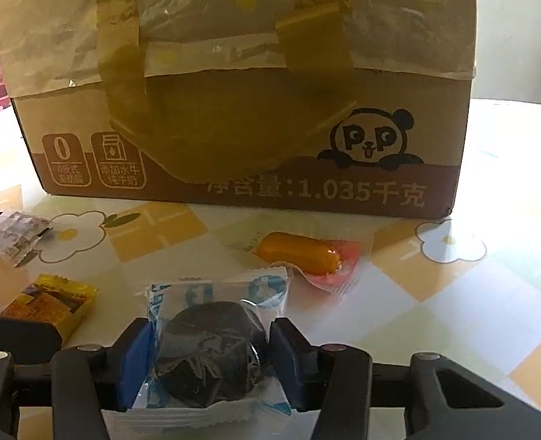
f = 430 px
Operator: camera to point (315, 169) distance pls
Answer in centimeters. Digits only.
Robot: 23
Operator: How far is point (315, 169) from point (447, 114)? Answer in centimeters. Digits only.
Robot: 8
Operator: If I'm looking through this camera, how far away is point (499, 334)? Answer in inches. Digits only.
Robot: 6
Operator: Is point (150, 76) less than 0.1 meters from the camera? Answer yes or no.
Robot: No.
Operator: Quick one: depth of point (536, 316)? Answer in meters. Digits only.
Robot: 0.17
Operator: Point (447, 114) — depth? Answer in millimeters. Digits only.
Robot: 199
